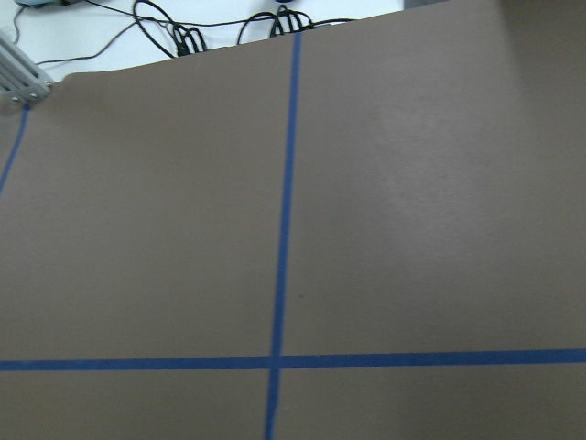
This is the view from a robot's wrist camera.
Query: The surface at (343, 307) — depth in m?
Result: 0.373m
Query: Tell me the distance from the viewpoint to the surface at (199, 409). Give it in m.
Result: 0.367m
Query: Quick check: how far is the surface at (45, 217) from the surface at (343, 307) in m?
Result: 0.382m
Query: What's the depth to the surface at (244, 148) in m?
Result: 0.479m
